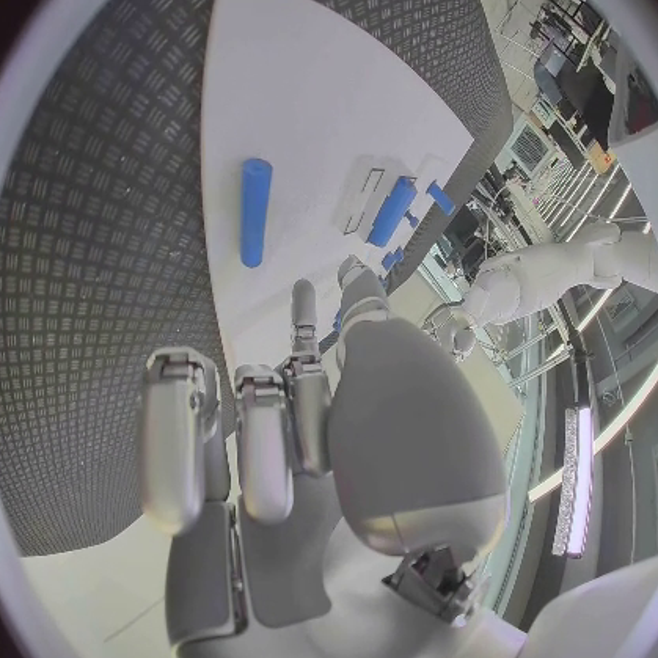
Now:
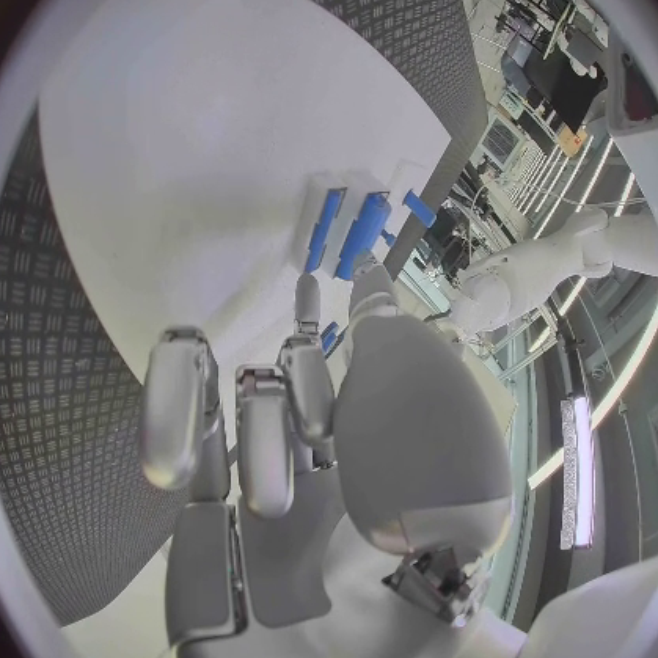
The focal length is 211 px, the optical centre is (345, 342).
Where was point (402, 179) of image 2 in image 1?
[428, 170]
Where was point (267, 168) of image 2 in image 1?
[331, 145]
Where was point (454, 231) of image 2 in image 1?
[476, 232]
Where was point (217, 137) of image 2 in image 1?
[305, 117]
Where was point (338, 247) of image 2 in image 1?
[372, 216]
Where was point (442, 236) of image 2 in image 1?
[464, 235]
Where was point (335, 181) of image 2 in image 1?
[375, 163]
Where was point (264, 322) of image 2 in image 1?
[306, 270]
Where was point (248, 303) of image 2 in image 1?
[299, 248]
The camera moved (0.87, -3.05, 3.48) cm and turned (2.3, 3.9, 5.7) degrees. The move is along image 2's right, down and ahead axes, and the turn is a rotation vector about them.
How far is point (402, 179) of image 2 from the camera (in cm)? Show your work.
In image 1: (428, 170)
Lens distortion: too large to triangulate
Estimated depth ≈ 20.0 cm
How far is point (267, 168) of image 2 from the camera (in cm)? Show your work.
In image 1: (331, 145)
Lens distortion: too large to triangulate
Estimated depth ≈ 7.8 cm
